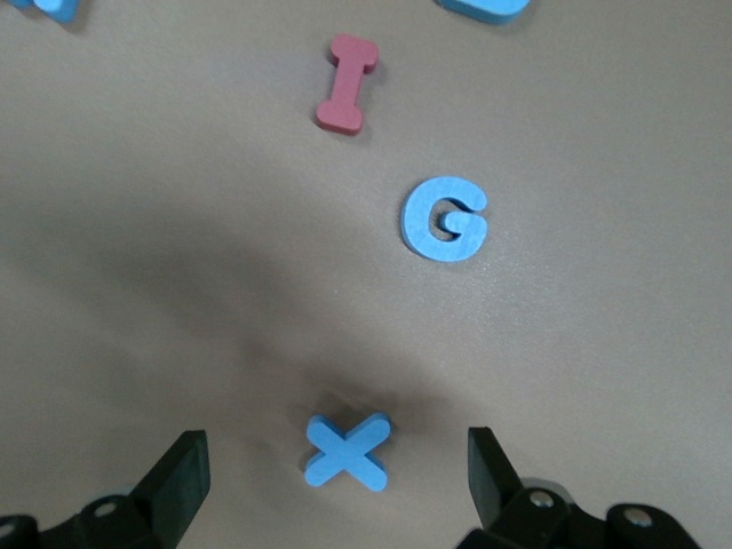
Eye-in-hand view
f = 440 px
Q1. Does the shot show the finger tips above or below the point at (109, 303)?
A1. Below.

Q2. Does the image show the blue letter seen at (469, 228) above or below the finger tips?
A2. Above.

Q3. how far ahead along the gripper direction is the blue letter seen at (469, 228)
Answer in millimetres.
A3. Approximately 6 millimetres.

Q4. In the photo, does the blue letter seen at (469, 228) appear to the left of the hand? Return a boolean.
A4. False

